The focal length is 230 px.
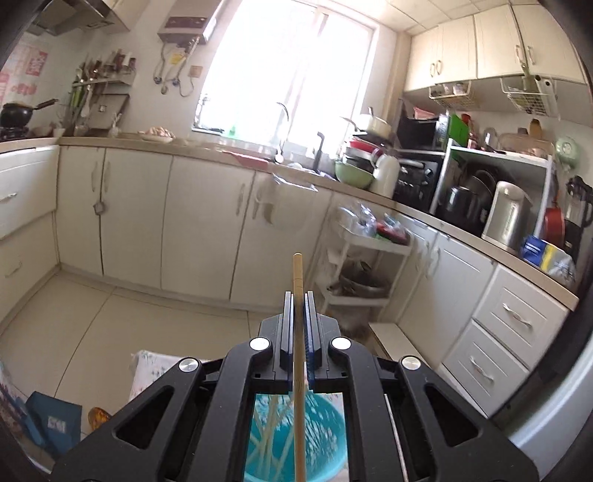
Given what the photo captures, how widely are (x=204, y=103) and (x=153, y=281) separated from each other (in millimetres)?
1149

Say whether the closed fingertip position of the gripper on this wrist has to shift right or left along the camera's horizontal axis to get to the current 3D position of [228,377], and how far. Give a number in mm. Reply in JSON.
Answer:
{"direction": "left", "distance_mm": 21}

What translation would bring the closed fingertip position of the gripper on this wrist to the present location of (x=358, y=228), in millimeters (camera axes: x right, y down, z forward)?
(244, -82, 729)

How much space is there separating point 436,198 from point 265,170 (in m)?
0.900

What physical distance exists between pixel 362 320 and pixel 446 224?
62.9cm

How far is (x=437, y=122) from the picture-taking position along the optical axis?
1103 millimetres

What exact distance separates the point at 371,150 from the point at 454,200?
1.795 feet

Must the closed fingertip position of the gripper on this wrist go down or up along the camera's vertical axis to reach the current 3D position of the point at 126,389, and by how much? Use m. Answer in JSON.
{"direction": "down", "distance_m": 0.498}

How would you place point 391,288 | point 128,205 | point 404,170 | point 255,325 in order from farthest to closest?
point 404,170, point 255,325, point 391,288, point 128,205

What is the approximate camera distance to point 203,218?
0.945 metres

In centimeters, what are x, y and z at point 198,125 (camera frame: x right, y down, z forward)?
(-63.9, -76.2, 126.8)

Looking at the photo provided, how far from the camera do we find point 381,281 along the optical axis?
1022mm

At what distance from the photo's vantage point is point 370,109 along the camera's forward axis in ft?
3.934

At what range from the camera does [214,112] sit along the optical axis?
4.197 feet

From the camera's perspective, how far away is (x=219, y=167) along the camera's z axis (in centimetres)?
88.8

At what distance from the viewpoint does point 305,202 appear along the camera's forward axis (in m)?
0.906

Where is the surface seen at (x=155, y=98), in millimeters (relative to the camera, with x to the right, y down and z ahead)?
(-920, -938, 1075)

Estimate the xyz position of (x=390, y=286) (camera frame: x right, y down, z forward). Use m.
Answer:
(0.465, 0.220, 1.033)

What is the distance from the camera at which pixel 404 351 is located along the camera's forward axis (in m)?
0.784

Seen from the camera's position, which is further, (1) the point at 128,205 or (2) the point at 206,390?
(1) the point at 128,205

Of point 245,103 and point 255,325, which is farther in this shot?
point 245,103

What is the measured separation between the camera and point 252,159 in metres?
0.910

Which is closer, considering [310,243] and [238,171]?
[238,171]

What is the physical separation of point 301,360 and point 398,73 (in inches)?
78.51

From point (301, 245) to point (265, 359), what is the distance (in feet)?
3.359

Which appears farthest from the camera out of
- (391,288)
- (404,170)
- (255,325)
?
(404,170)

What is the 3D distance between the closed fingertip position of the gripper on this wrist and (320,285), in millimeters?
918
